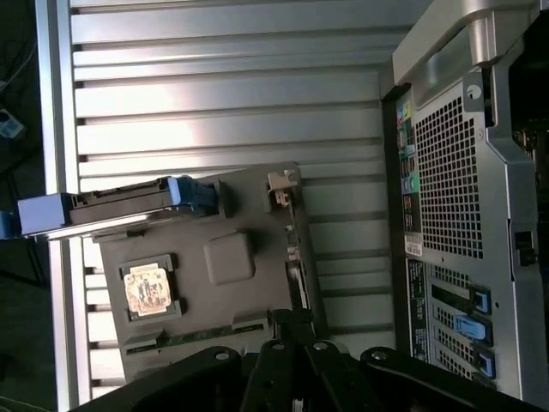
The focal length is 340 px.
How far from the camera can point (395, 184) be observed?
339 mm

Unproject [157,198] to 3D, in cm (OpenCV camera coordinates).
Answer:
(-6.9, -0.7, 20.1)

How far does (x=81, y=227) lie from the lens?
0.20 metres

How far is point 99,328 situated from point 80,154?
7.32 inches

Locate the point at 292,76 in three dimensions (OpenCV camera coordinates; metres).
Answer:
(0.020, -0.142, 0.358)

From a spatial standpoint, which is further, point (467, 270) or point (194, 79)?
point (194, 79)

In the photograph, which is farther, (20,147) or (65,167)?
(20,147)

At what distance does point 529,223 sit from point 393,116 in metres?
0.18

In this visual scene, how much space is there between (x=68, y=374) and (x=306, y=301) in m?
0.27

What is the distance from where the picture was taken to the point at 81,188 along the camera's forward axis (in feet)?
1.17

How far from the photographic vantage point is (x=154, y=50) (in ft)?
1.18

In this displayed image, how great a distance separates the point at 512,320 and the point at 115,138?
37.5cm

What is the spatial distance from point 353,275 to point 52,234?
0.899ft

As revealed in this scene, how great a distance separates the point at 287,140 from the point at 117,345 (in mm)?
283

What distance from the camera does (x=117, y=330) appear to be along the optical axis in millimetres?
347

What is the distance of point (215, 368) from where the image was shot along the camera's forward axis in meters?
0.09

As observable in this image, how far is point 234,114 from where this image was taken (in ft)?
1.18

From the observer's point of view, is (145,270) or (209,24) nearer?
(145,270)

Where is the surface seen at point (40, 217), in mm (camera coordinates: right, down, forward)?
(-136, 4, 196)

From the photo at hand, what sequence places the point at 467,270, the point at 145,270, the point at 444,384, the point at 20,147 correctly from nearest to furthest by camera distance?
the point at 444,384 → the point at 467,270 → the point at 145,270 → the point at 20,147

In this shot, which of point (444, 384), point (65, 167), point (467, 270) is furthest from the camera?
point (65, 167)

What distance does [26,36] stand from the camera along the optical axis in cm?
121.0

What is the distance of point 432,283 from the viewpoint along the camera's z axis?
1.070ft
